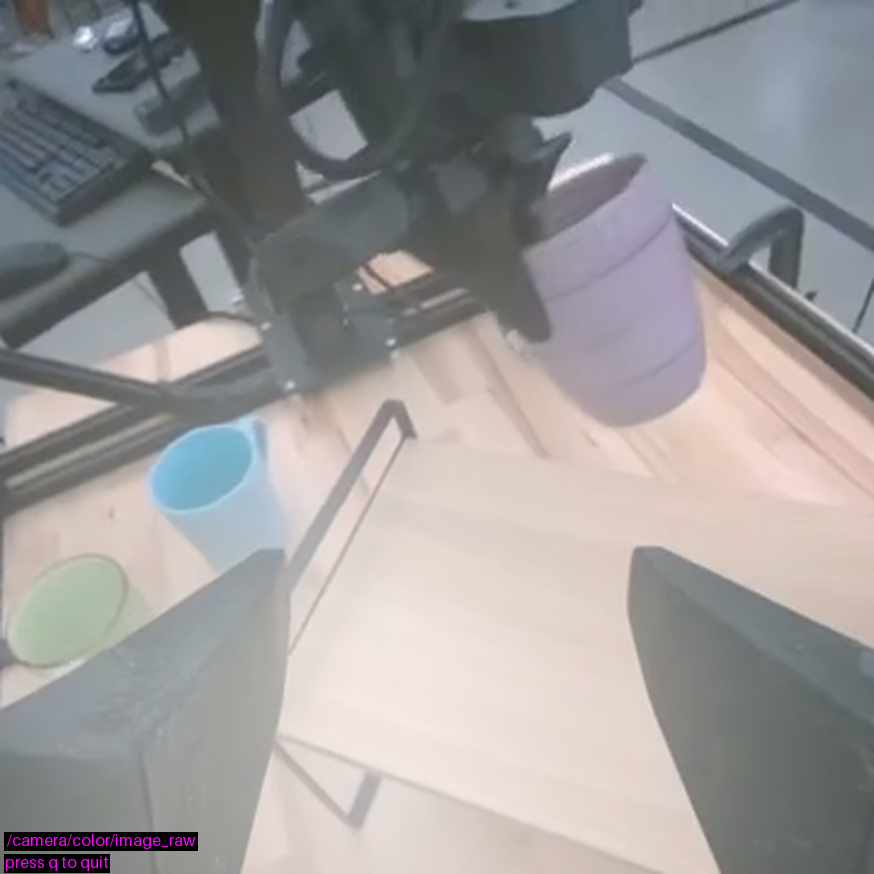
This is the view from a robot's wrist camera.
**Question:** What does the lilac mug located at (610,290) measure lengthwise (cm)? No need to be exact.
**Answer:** 12 centimetres.

